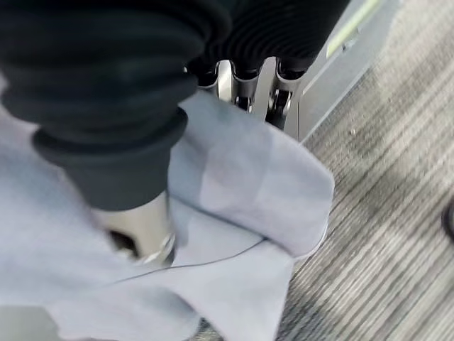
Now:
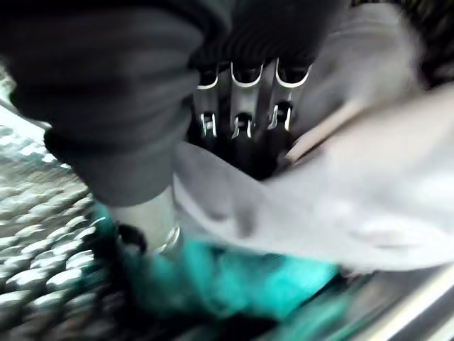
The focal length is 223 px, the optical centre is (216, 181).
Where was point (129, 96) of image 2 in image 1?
on the gripper
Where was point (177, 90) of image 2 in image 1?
on the gripper
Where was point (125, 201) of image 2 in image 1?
on the gripper
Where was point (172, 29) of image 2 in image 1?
on the gripper
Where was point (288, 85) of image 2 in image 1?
on the gripper
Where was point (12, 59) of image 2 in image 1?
on the gripper
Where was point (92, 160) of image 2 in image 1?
on the gripper
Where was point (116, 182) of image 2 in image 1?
on the gripper
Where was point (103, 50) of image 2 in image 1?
on the gripper
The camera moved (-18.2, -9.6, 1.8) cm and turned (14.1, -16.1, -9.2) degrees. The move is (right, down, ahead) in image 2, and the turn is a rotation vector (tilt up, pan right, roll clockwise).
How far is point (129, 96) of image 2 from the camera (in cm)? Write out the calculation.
Same point in image 1: it moves with the camera, so can't triangulate
Depth by eye ≈ 3.8 cm
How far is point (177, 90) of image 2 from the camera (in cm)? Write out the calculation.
Same point in image 1: it moves with the camera, so can't triangulate
Depth by eye ≈ 4.5 cm
